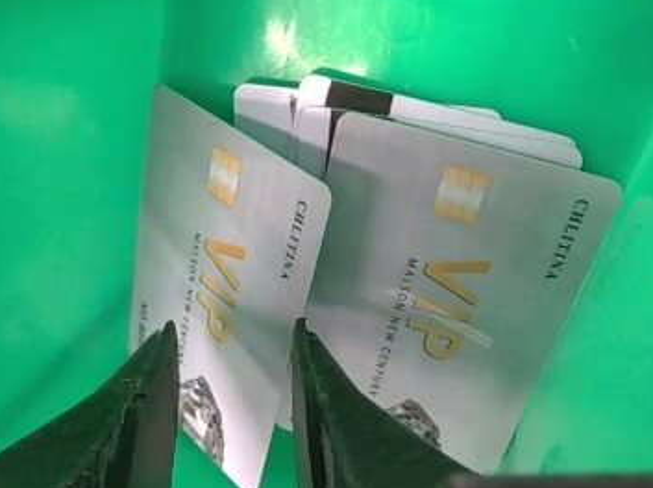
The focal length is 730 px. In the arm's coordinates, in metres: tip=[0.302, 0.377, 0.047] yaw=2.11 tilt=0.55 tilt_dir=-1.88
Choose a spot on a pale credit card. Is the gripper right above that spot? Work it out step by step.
Pale credit card: pixel (234, 219)
Spot straight below the gripper: (244, 329)
Offset right in the image ≈ -0.004 m
Offset up in the image ≈ 0.023 m
Image right, in the arm's axes = (cos(yaw), sin(yaw)) = (cos(2.11), sin(2.11)) = (-0.513, 0.858)
Image up, in the arm's axes = (-sin(yaw), cos(yaw)) = (-0.858, -0.513)
Move = offset right × image right + offset up × image up = -0.004 × (-0.513, 0.858) + 0.023 × (-0.858, -0.513) = (-0.018, -0.015) m
Goal = tip + move = (0.302, 0.377) + (-0.018, -0.015) = (0.284, 0.362) m
Length of the move = √((-0.018)² + (-0.015)²) = 0.023 m
Lined up (within 0.02 m)? 0.023 ≥ 0.02, so no
